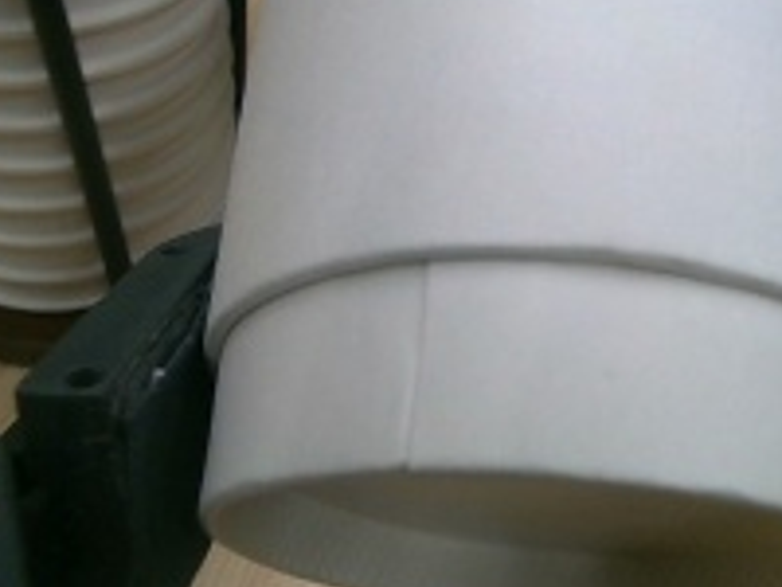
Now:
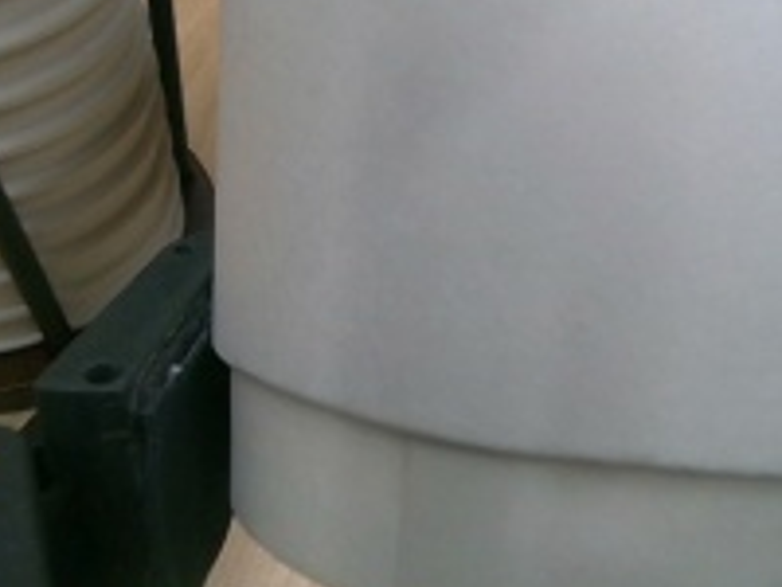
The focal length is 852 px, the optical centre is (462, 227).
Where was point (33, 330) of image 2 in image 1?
[102, 289]
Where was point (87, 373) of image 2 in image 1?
on the gripper
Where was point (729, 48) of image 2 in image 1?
out of view
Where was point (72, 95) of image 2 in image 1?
[167, 68]
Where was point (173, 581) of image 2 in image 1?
on the gripper
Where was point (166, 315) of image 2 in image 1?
on the gripper
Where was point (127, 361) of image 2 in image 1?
on the gripper
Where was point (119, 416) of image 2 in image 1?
on the gripper
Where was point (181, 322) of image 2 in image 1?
on the gripper
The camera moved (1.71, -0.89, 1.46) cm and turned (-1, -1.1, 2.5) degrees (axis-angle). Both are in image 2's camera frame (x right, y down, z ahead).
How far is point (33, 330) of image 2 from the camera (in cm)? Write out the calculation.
In image 1: (102, 289)
Lens distortion: small
With the camera's turn undone = (102, 289) rotated by (1, 1.1, -2.5) degrees = (124, 289)
Parallax in x = 124 - 33 = 91 px
Pixels from centre = 124 - 462 = -338 px
Depth = (focal length * move right - pixels from centre * move ahead) / parallax = (852 * 1.71 - (-338) * 1.46) / 91 = (1456.92 - (-493.48)) / 91 = 1950.4 / 91 = 21.4 cm
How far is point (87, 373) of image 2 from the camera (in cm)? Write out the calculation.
In image 1: it moves with the camera, so can't triangulate
Depth by eye: about 7.0 cm
